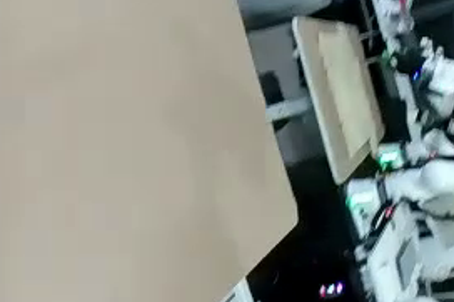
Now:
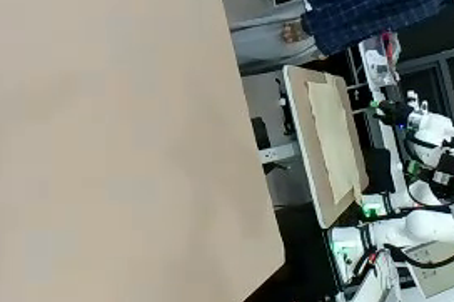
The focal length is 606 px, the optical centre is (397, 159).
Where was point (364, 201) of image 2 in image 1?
[380, 152]
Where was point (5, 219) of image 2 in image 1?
out of view
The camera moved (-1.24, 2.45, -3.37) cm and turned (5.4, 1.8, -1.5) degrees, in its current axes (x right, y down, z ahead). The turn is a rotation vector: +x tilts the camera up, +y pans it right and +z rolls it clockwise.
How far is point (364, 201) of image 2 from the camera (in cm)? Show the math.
Same point in image 1: (380, 152)
Lens distortion: small
Corrected for the turn = (380, 152) rotated by (-5.4, -1.8, 1.5) degrees = (360, 209)
Shift in y = 209 − 201 = 8 px, too small to triangulate
Estimated depth ≈ 283.3 cm
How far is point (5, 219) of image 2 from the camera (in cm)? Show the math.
Same point in image 1: out of view, so can't triangulate
Estimated depth ≈ 47.1 cm
